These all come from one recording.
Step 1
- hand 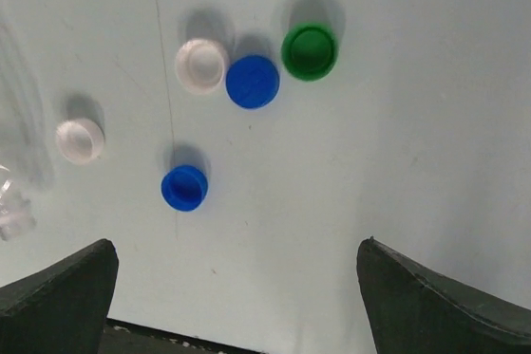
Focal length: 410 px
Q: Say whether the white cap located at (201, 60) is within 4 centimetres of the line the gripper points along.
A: yes
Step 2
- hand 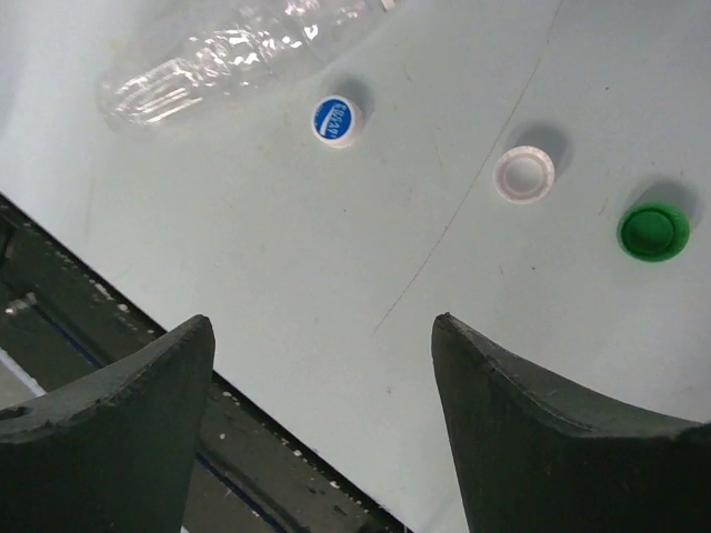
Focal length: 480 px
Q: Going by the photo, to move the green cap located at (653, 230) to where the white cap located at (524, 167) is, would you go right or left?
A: left
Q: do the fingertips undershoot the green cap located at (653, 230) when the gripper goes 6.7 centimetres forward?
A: yes
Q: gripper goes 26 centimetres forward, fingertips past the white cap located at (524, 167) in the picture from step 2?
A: yes
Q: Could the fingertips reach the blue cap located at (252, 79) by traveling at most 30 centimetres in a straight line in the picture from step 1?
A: yes
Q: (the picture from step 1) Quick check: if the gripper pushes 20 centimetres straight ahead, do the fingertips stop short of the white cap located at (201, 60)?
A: no
